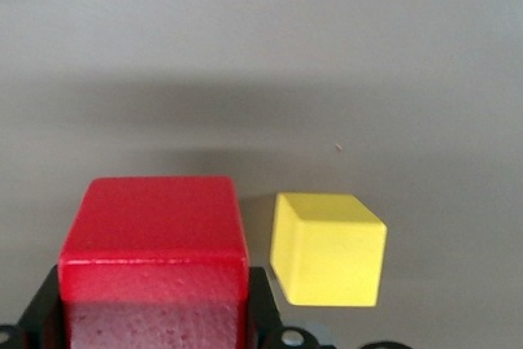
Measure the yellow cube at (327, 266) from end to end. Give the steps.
True span ≈ 6.8 cm
Opposite edges: (326, 306), (330, 193)
Span in the image = √((330 - 326)² + (306 - 193)²) = 113 px
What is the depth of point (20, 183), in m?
0.30
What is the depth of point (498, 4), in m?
0.30
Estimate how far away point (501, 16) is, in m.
0.30
